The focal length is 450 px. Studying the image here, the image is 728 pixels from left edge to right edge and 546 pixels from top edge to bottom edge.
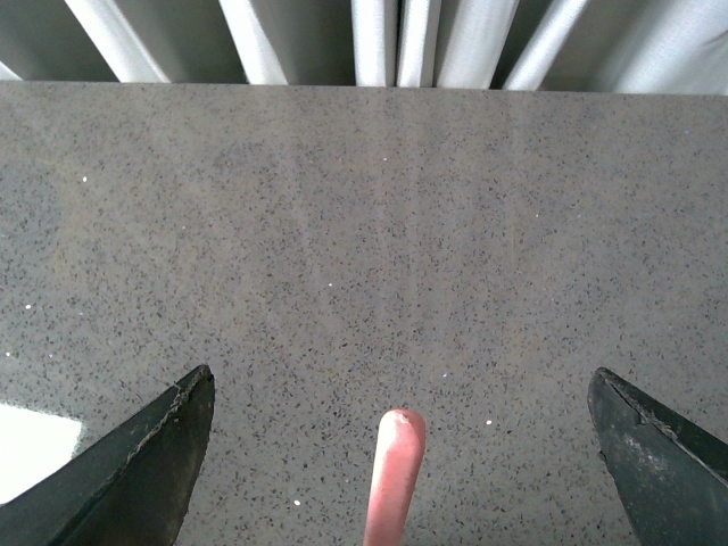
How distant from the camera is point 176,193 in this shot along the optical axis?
0.356 m

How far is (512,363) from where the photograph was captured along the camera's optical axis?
28.2 cm

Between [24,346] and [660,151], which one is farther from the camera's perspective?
[660,151]

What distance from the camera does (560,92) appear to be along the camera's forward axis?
0.381m

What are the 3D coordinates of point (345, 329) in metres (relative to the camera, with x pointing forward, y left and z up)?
(0.298, 0.012, -0.034)

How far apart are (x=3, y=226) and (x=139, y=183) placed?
0.108m

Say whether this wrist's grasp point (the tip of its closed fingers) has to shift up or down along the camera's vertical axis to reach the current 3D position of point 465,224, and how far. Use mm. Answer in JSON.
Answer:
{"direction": "up", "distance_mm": 61}

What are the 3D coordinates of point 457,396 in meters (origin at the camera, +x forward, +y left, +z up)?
(0.275, -0.057, -0.072)

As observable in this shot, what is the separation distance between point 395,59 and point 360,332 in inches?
9.36

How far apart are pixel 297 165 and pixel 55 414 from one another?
239mm

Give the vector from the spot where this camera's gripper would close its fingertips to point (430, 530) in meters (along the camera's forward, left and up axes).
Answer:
(0.143, -0.028, -0.115)

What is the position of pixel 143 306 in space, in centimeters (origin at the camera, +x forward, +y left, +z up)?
(31.3, 15.3, -2.0)

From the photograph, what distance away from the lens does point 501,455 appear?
0.258 m

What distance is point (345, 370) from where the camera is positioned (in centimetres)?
28.6

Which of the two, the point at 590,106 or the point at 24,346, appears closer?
the point at 24,346

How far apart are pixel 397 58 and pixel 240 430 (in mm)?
317

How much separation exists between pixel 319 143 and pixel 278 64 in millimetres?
81

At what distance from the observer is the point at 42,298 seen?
320mm

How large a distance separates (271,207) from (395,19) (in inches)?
6.81

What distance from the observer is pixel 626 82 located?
0.384 metres

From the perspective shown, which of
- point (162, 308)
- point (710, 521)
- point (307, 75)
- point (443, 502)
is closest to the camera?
point (710, 521)

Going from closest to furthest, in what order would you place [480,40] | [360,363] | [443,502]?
[443,502]
[360,363]
[480,40]

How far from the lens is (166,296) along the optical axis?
12.44 inches

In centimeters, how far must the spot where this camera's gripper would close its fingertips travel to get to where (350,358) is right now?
19.2

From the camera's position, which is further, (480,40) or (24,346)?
(480,40)

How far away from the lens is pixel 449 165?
13.91 inches

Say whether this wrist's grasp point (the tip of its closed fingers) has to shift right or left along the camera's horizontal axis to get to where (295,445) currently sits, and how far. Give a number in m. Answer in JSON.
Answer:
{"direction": "left", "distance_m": 0.049}
